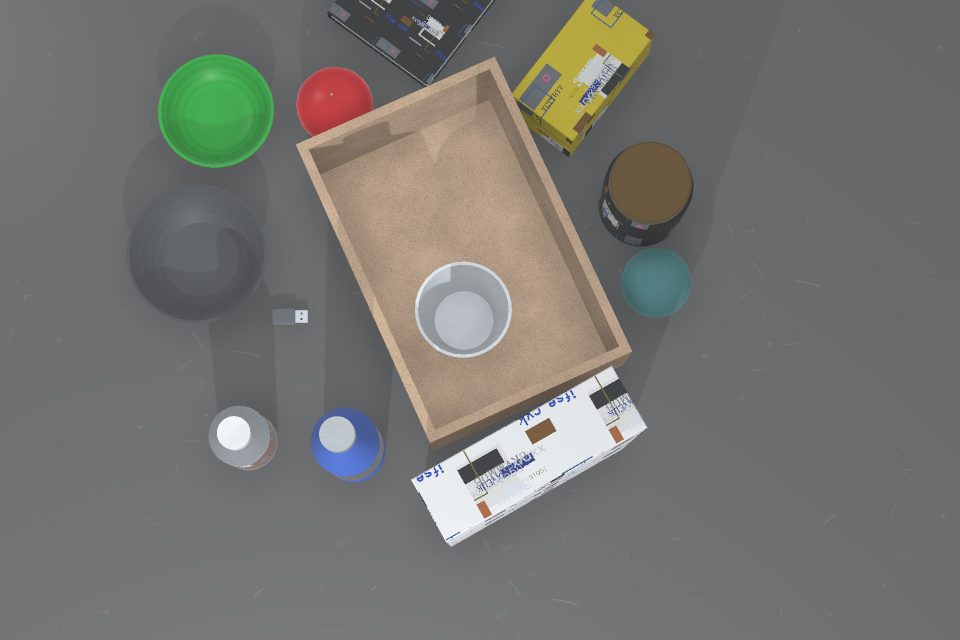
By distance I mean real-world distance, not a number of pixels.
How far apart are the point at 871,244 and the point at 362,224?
1.623 ft

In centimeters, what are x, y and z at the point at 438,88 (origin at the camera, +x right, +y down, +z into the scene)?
(-3.8, -21.3, 180.1)

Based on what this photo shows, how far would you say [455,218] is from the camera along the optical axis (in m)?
1.905

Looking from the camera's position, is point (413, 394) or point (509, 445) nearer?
point (509, 445)

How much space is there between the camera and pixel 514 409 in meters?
1.821

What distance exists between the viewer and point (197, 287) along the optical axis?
6.217 ft

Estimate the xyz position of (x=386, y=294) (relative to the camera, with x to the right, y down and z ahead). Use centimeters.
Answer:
(-9.0, -2.5, 189.5)

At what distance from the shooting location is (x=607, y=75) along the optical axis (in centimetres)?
185.0

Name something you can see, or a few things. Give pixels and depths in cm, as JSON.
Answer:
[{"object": "bowl", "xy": [215, 110], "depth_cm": 191.7}, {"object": "jar", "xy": [645, 193], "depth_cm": 178.8}]

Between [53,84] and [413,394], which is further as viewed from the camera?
[53,84]

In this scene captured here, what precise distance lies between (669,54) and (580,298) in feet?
0.849

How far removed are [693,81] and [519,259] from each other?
0.247 m

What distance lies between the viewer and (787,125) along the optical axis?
191.9 centimetres

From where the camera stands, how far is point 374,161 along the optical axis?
1912 mm

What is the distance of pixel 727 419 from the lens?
1.883 meters

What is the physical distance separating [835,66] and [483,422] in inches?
19.78

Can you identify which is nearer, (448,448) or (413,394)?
(413,394)

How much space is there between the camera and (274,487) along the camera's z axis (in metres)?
1.874
